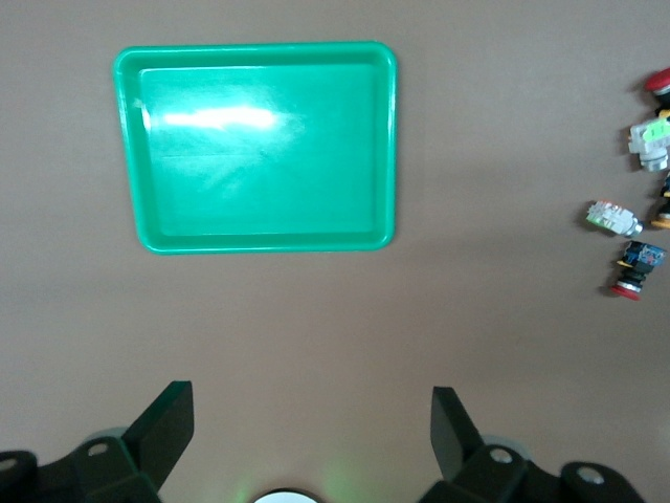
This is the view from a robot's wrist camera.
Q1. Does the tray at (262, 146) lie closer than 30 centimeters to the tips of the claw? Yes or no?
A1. No

